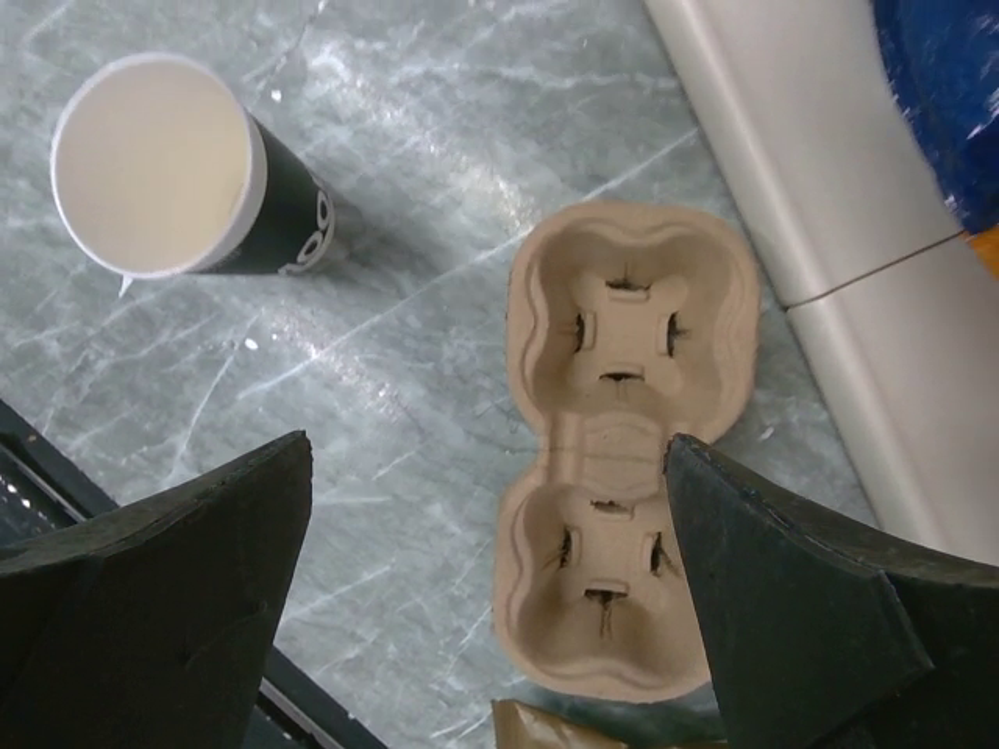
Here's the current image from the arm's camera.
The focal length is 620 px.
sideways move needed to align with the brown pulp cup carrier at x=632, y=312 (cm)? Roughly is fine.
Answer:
Right 6 centimeters
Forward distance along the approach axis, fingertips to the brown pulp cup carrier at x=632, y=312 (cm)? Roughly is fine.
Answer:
13 centimeters
